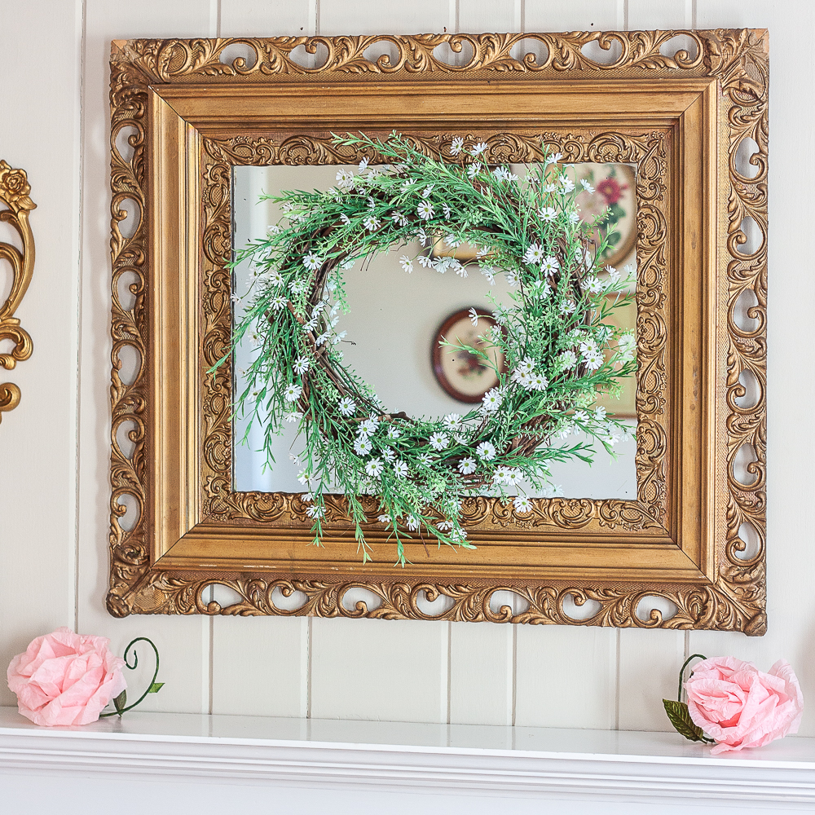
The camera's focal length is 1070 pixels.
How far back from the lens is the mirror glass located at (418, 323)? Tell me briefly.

Maybe 1.26 meters.

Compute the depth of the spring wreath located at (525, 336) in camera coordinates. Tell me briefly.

1.24 meters from the camera.

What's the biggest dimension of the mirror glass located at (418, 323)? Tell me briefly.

Probably 0.48 meters.

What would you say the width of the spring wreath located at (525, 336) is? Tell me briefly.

The spring wreath located at (525, 336): about 0.49 meters.

